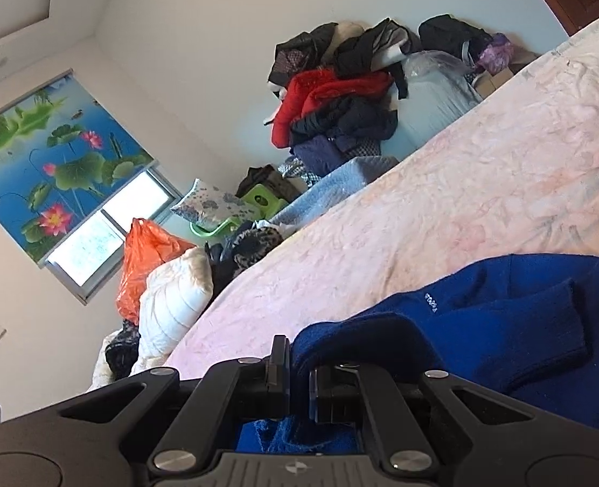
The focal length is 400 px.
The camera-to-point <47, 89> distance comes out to 2.48 m.
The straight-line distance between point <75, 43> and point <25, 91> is 0.71 m.
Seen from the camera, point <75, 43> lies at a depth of 2.76 m.
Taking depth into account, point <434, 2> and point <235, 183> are 2.07 m apart.
